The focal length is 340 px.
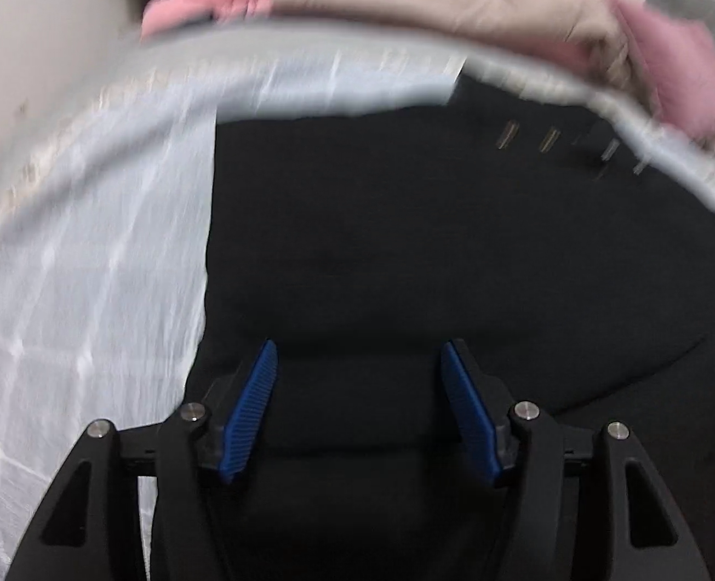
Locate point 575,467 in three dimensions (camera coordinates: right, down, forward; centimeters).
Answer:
(5.6, 4.7, 6.6)

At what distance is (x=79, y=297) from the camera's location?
164 millimetres

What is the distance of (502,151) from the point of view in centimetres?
22.8

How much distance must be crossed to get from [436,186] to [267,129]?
0.130 meters

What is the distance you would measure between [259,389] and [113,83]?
1.982 feet

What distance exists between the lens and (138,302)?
0.551ft

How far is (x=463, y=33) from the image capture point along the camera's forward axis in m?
0.488

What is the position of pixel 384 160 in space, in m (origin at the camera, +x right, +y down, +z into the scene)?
(0.017, -0.083, 0.205)

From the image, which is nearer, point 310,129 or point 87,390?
point 87,390

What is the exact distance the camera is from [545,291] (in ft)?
0.508

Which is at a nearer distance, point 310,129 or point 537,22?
point 310,129

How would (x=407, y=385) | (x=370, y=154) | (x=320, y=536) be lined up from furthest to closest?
1. (x=370, y=154)
2. (x=407, y=385)
3. (x=320, y=536)

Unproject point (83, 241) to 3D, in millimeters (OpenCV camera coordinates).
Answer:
(-206, -32, 189)

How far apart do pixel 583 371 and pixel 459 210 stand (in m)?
0.111

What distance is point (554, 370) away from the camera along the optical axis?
0.135 metres

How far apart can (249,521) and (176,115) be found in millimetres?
364

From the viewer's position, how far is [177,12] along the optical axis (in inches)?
19.36

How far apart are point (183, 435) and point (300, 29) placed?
0.708 meters

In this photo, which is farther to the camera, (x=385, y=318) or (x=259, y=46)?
(x=259, y=46)

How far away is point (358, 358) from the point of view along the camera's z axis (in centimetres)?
13.5

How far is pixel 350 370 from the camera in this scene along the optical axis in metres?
0.133

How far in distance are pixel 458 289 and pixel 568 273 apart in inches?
2.85

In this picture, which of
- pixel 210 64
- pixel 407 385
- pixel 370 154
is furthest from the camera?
pixel 210 64
